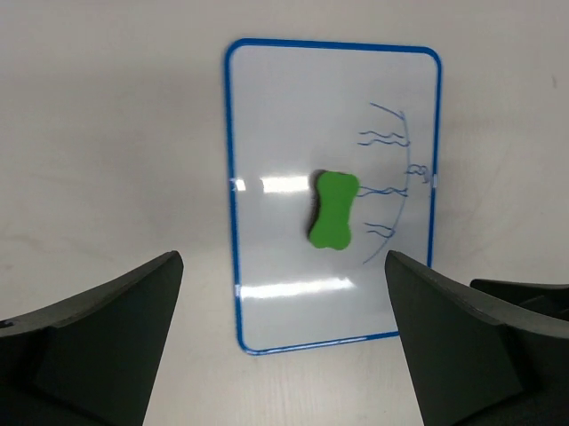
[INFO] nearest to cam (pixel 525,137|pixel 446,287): pixel 446,287
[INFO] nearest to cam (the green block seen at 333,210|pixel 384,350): green block seen at 333,210
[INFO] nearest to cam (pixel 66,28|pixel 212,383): pixel 66,28
